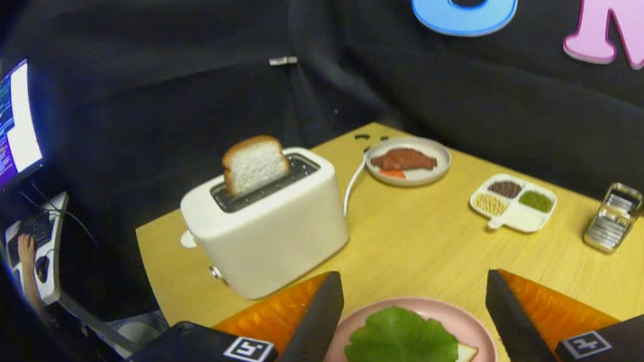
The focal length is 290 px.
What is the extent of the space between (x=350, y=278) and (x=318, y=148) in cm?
47.6

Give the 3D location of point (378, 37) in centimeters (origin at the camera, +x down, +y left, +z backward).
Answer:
(-47.0, -13.5, -74.3)

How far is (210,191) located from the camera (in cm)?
38.8

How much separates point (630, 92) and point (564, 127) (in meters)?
0.180

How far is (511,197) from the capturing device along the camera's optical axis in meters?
0.472

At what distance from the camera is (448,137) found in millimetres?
726

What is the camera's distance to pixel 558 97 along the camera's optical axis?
0.434m

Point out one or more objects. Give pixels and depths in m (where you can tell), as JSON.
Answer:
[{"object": "white toaster", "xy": [267, 221], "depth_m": 0.354}, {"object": "green leaf", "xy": [402, 355]}, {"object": "wooden table", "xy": [427, 250], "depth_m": 0.430}, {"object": "white divided dish", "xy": [513, 201], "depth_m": 0.462}, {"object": "small metal holder", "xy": [613, 217], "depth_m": 0.304}]

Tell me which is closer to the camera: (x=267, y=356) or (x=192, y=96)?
(x=267, y=356)

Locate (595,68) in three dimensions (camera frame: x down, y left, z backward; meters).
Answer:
(-0.249, -0.498, -0.337)

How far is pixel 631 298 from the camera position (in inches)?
8.47

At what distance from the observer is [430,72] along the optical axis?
66.9 cm

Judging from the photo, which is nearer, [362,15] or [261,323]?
[261,323]

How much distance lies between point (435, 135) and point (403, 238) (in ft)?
1.421

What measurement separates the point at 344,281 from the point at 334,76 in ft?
2.581

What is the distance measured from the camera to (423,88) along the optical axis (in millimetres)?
713

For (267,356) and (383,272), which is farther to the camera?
(383,272)

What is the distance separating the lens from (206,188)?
0.395 metres
